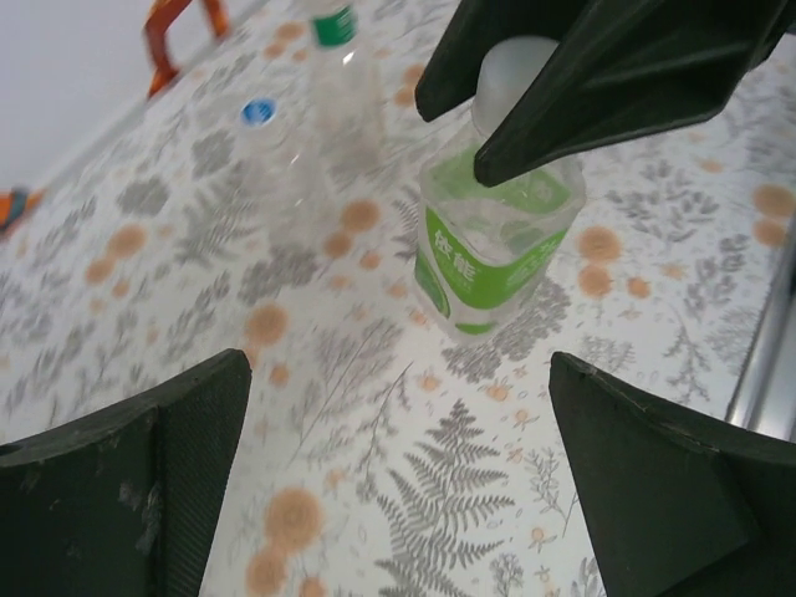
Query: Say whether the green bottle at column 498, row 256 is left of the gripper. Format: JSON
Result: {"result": false}
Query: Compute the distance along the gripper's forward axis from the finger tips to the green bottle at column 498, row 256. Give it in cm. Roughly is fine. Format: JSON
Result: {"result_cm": 6}
